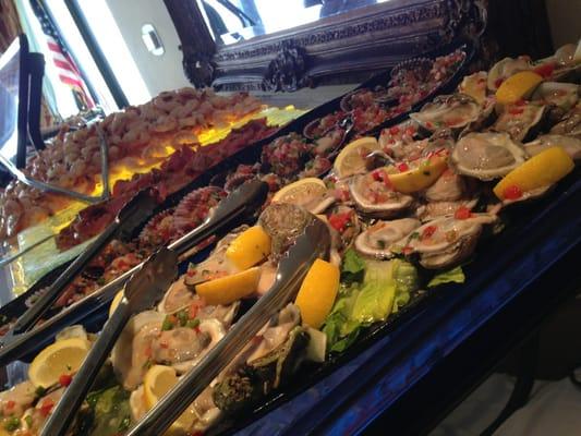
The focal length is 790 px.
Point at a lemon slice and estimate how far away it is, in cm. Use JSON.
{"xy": [536, 172], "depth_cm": 65.8}
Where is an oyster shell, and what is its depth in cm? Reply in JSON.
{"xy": [446, 240], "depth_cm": 63.6}
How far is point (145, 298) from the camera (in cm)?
74.6
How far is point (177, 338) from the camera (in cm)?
69.4
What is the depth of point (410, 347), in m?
0.605
